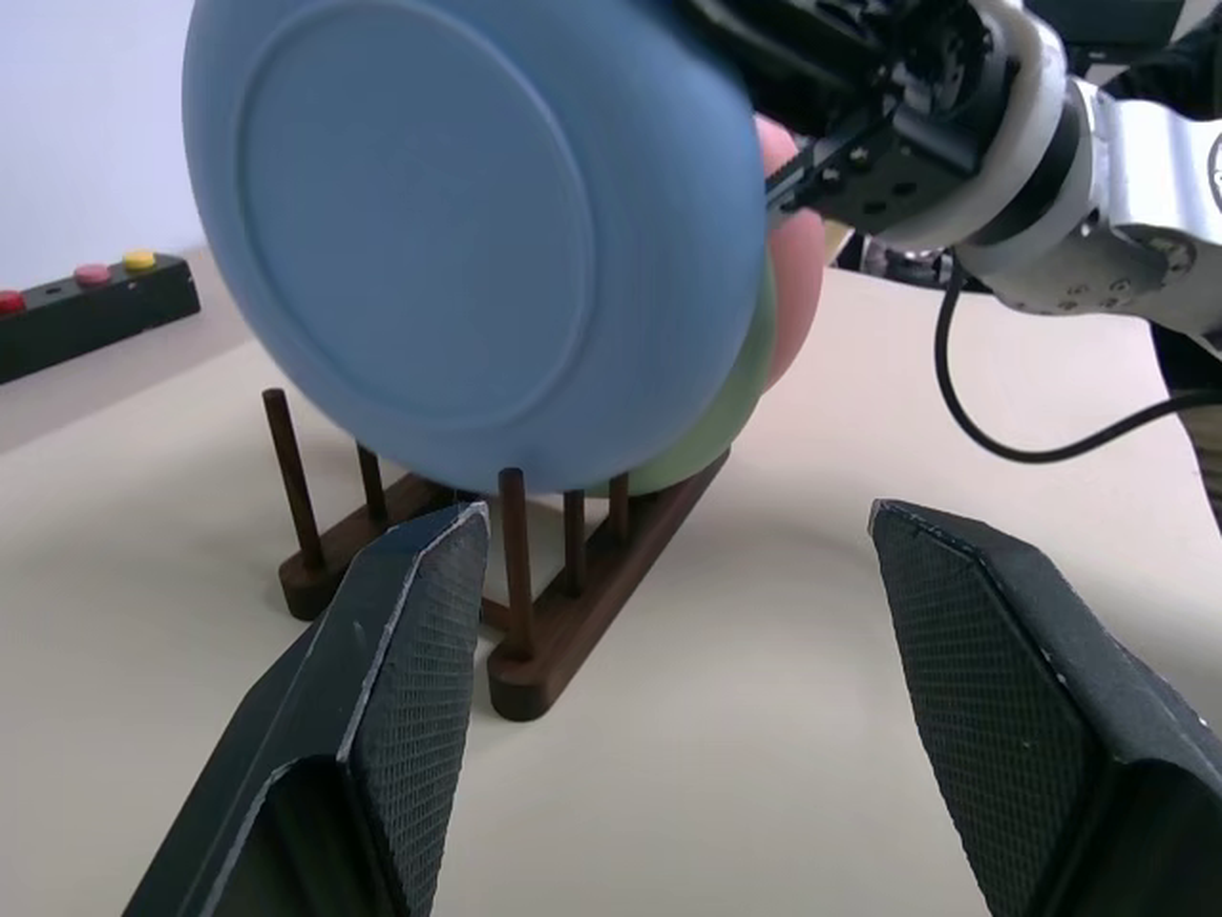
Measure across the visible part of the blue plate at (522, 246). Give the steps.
Physical span ≈ 16.8 cm
Edge pixels: (212, 246), (764, 246)
Apparent span = 764 - 212 = 552 px
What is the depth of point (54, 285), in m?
0.540
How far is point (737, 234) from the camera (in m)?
0.198
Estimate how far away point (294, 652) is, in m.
0.068
